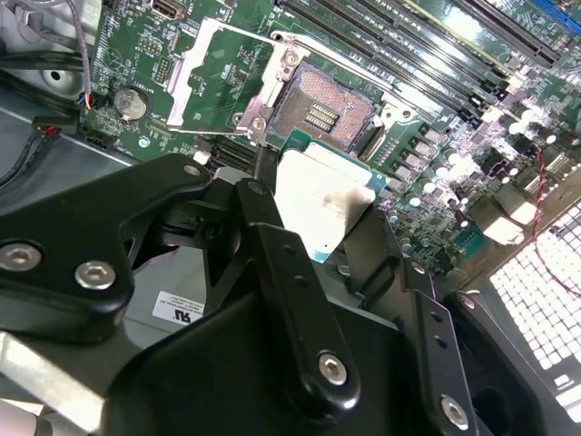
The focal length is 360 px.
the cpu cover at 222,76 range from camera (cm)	22.3
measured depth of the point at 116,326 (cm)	6.3
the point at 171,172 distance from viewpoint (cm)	9.8
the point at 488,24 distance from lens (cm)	20.1
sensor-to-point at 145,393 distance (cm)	5.2
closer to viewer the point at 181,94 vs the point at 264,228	point at 264,228
